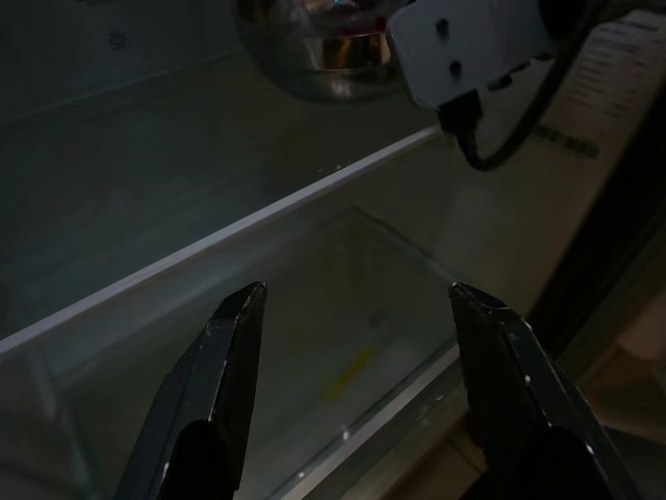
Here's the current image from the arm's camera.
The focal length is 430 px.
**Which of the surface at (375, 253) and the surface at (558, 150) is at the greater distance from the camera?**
The surface at (375, 253)

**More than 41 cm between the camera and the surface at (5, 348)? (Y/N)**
N

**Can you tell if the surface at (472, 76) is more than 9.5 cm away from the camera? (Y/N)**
Y

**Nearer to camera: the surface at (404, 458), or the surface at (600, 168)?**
The surface at (600, 168)

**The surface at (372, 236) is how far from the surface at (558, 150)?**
25.8 cm

